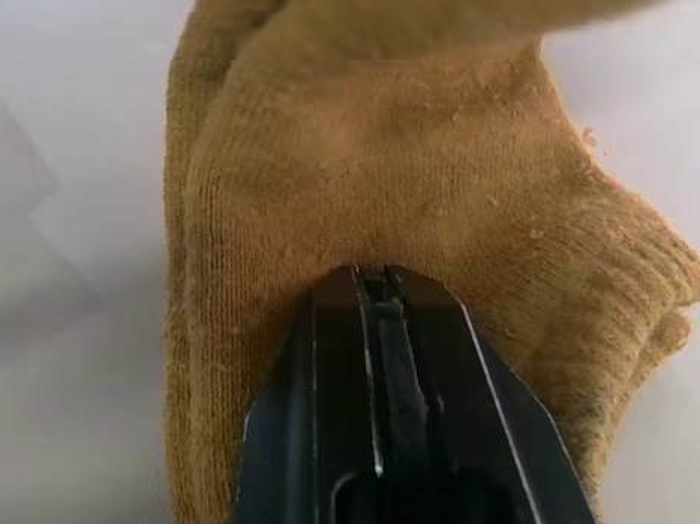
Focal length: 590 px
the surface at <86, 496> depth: 7.9 cm
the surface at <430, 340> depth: 7.3 cm
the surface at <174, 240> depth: 8.4 cm
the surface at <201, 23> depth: 6.8 cm
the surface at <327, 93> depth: 7.4 cm
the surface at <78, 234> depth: 9.3 cm
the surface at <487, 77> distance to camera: 10.9 cm
